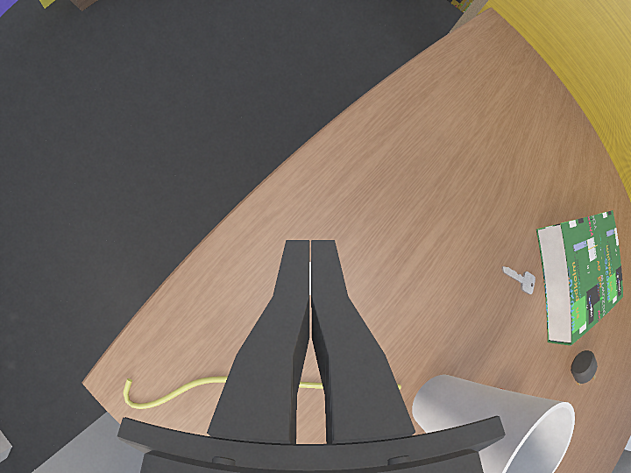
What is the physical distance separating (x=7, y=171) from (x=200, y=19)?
4.895 ft

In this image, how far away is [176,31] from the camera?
1211 mm

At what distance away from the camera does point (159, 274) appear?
1.028 m

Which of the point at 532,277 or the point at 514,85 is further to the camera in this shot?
the point at 514,85

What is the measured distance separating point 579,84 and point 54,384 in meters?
2.083

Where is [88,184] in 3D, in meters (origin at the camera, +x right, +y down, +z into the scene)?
(-1.075, -0.247, 1.016)

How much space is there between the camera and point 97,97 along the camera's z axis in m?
1.077

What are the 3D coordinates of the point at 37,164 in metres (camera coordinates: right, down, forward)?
(-1.513, -0.393, 0.963)

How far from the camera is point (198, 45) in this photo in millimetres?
1218

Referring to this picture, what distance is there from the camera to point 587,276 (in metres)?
0.199

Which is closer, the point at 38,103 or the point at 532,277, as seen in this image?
the point at 532,277

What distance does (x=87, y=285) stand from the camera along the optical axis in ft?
3.127

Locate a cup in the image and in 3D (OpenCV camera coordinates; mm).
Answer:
(515, 413), at (101, 89, 97)

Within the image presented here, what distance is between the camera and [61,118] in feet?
3.352

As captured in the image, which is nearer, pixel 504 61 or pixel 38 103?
pixel 504 61

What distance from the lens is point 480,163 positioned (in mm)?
228

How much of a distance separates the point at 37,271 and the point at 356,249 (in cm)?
157.4

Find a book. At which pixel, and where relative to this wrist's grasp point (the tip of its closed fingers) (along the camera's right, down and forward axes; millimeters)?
(579, 274), offset (271, 29, 89)

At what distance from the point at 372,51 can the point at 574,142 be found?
146.5cm

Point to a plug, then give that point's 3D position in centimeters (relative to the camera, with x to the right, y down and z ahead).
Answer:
(584, 367), at (31.6, 15.4, 19.8)

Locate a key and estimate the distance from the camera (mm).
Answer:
[523,279], 215 mm
